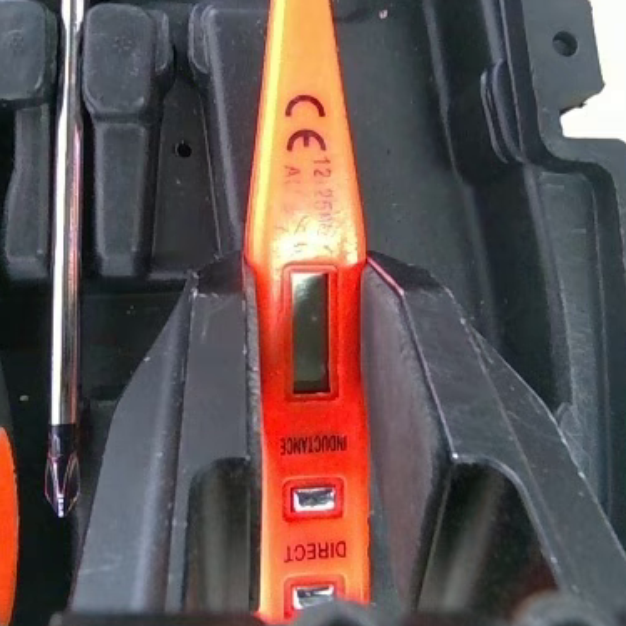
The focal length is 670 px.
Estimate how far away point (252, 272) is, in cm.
9.1
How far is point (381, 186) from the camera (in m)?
0.14
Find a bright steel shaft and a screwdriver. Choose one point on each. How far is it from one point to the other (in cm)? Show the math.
Bright steel shaft: at (62, 466), depth ≈ 10.8 cm
Screwdriver: at (304, 252), depth ≈ 9.1 cm
Difference in the image plane ≈ 5.2 cm
Depth difference = 10.8 - 9.1 = 1.7 cm
Distance = sqrt(difference in the image plane^2 + depth difference^2) = sqrt(5.2^2 + 1.7^2) = 5.5 cm
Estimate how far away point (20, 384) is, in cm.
11.5
